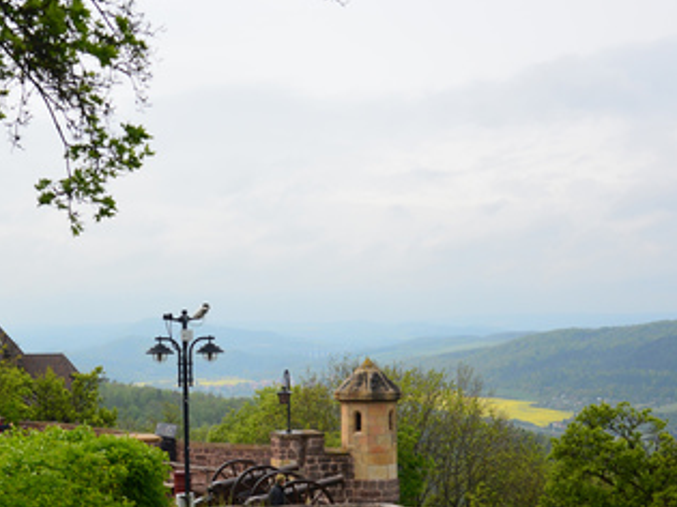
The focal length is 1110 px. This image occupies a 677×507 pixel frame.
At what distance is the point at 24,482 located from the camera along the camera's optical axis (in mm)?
8730

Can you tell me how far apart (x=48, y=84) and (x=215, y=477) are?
1605 cm

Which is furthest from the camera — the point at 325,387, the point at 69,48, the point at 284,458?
the point at 325,387

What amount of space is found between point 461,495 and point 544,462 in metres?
4.47

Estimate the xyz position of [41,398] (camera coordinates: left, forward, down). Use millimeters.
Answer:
(13411, 49061, 6546)

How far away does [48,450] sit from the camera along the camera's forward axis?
1039 cm

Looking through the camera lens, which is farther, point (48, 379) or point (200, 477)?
point (48, 379)

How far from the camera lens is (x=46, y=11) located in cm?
803

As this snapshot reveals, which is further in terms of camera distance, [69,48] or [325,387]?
[325,387]

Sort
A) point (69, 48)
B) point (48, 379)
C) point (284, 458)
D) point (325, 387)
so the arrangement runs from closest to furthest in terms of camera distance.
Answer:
point (69, 48) < point (284, 458) < point (48, 379) < point (325, 387)

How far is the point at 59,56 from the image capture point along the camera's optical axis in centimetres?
877

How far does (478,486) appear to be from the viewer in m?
52.0

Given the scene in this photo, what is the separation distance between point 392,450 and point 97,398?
32.0 meters

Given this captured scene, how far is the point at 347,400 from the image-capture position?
82.4 ft

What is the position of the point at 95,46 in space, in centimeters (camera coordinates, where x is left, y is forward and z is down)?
(185, 843, -158)

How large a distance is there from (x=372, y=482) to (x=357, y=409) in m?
1.66

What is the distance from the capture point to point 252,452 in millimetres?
26539

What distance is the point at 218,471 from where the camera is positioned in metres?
23.3

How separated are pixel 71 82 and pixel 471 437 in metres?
49.5

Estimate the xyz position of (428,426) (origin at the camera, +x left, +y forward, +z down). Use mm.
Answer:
(-4480, 55851, 8656)

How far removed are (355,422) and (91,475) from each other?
52.3 ft

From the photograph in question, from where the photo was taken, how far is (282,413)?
59.4 metres
